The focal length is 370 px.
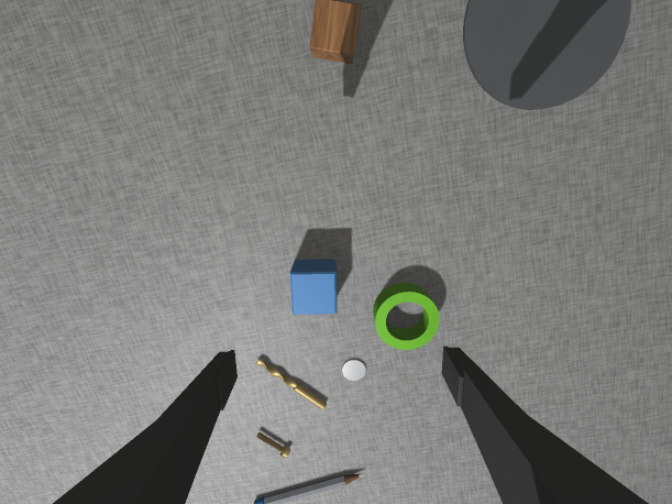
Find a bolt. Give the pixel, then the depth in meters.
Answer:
(275,445), 0.325 meters

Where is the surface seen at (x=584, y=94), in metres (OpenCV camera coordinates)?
(0.166, -0.106, 0.250)

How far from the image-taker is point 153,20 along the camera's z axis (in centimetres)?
23.9

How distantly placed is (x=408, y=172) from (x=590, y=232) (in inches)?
5.64

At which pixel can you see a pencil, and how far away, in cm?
(305, 491), 33.7 cm

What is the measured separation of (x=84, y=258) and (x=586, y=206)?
0.379 metres

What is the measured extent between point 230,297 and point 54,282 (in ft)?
0.458

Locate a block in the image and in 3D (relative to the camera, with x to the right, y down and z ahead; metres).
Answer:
(314, 286), at (-0.015, 0.024, 0.256)

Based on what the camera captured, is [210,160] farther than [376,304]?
No

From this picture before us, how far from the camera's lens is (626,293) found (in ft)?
0.951

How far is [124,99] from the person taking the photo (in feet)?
0.827

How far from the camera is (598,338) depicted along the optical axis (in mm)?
301

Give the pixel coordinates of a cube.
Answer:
(334, 30)

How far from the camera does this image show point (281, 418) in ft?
1.064

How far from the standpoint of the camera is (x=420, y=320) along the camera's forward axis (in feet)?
0.967

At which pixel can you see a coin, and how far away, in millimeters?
(353,370), 308 millimeters

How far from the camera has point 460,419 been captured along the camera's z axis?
0.323 metres

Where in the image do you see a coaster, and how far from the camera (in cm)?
(543, 41), 23.8 cm

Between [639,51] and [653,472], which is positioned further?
[653,472]

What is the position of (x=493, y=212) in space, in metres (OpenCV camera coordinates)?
(0.115, -0.028, 0.273)

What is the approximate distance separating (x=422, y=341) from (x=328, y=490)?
17.3 cm

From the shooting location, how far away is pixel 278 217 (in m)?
0.274
